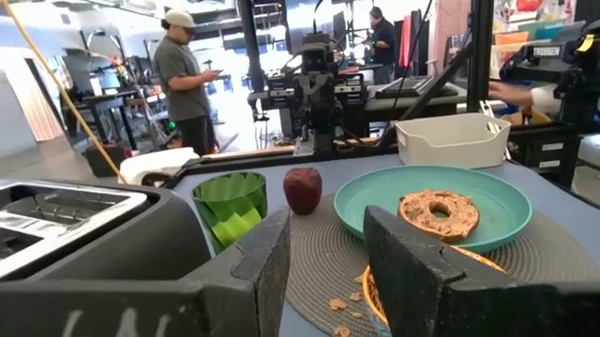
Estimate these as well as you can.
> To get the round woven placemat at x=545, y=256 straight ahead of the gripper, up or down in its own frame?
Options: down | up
down
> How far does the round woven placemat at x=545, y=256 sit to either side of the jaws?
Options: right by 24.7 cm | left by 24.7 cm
right by 24.7 cm
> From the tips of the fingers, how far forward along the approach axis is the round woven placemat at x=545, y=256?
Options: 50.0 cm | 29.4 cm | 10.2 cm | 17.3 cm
17.3 cm
